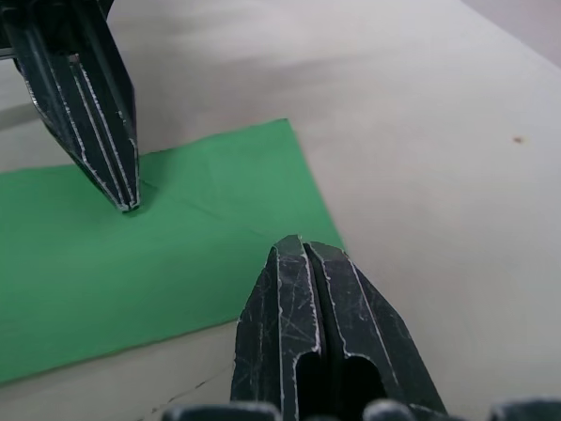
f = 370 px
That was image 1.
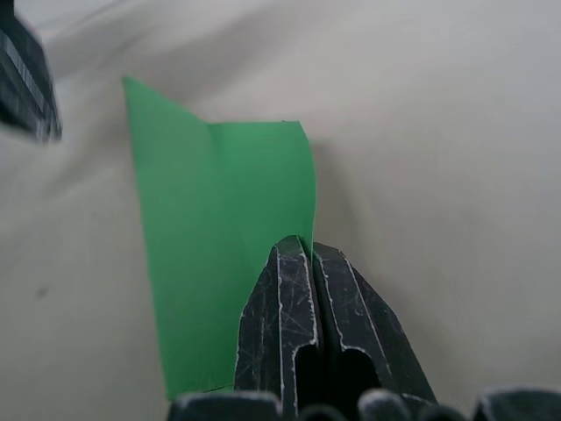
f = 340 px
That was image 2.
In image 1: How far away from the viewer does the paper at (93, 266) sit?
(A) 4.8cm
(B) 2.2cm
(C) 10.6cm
(C)
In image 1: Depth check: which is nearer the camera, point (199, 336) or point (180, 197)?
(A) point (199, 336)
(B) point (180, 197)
(A)
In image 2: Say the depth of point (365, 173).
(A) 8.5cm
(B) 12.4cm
(B)
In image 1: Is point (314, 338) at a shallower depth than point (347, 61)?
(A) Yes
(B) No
(A)
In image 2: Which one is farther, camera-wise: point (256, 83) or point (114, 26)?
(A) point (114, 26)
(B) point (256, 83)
(A)
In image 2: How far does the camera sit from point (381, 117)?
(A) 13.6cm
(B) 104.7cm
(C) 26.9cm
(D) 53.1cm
(A)
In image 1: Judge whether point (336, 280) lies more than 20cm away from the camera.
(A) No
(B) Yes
(A)
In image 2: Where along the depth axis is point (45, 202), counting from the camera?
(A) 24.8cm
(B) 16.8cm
(B)
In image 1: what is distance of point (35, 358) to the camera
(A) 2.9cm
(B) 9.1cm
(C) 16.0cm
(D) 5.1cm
(B)
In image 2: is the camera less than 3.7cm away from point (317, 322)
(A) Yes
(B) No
(B)
